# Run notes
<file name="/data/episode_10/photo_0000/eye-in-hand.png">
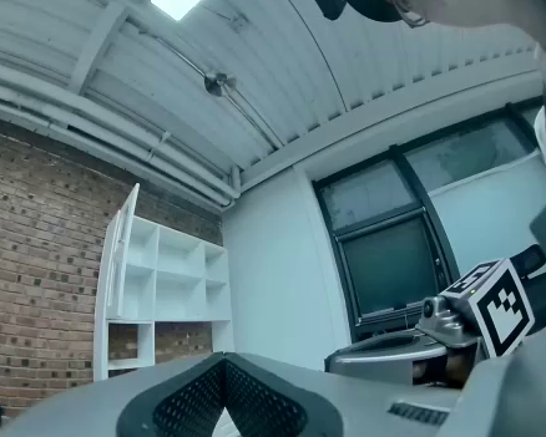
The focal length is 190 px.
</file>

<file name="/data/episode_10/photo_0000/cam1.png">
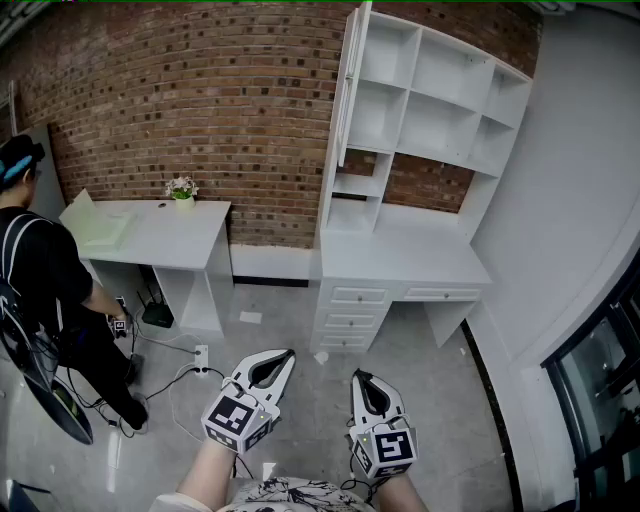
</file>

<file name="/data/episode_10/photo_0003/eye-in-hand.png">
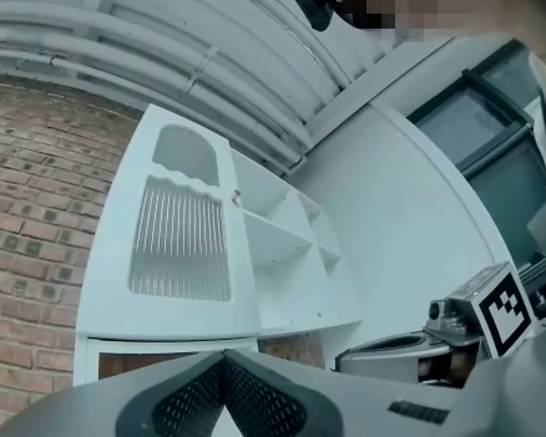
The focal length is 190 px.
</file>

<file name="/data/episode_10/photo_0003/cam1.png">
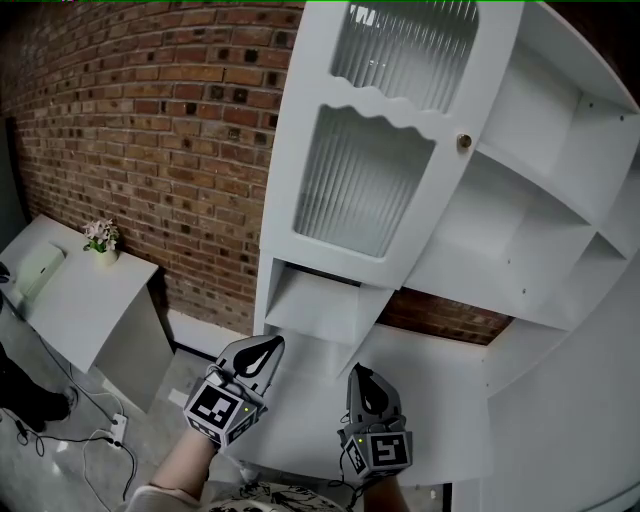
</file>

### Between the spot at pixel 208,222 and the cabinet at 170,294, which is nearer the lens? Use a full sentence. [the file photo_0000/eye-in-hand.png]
Between the cabinet at 170,294 and the spot at pixel 208,222, the lens is nearest to the cabinet at 170,294.

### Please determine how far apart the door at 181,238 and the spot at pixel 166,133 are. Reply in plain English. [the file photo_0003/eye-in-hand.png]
Straight-line distance, the door at 181,238 to the spot at pixel 166,133: 1.1 ft.

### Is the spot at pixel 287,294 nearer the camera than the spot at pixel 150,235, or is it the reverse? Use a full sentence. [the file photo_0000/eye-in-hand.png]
The nearer to the camera, of the spot at pixel 287,294 and the spot at pixel 150,235, is the spot at pixel 150,235.

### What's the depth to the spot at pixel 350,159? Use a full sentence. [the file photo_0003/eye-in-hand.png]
The camera sees the spot at pixel 350,159 at a depth of 4.8 ft.

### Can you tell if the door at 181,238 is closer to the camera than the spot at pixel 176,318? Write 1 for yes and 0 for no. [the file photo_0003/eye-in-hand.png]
0

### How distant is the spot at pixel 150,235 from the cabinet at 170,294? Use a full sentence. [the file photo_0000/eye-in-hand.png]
Taking depth into account, the cabinet at 170,294 and the spot at pixel 150,235 are 1.6 ft apart.

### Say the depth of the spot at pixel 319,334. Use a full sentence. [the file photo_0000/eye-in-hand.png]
The z-distance from the camera to the spot at pixel 319,334 is 4.3 ft.

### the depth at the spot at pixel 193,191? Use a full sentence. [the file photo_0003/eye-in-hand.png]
The distance from the camera to the spot at pixel 193,191 is 1.3 ft.

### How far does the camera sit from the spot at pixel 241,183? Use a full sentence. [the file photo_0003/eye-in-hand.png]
The picture puts the spot at pixel 241,183 at a depth of 2.8 ft.

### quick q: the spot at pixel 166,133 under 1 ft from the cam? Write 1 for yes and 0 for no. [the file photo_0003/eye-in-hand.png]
0

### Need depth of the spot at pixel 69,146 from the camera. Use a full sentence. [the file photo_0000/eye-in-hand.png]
The range from the camera to the spot at pixel 69,146 is 3.1 ft.

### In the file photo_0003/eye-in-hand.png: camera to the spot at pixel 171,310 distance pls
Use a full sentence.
From where the picture was taken, the spot at pixel 171,310 is about 0.7 ft away.

